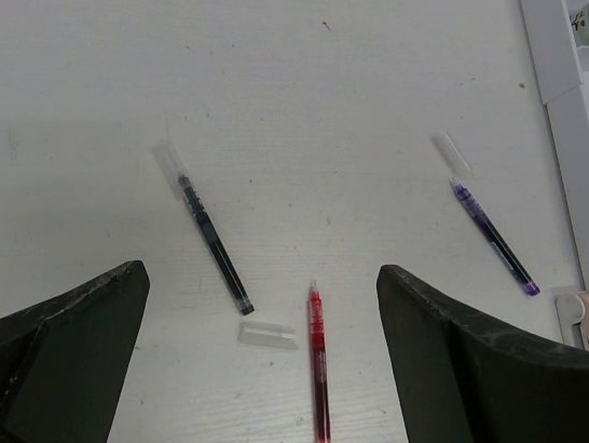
Q1. Is pixel (264, 331) nearer the camera than pixel (54, 368) is?
A1. No.

Q2. Please tell me the depth of pixel (285, 122) as seen from the camera.
A2. 0.351 m.

Q3. Can you see whether pixel (28, 153) or pixel (383, 180) is farther from the camera?
A3. Pixel (383, 180).

Q4. Let me know the depth of pixel (384, 402).
A4. 0.323 m.

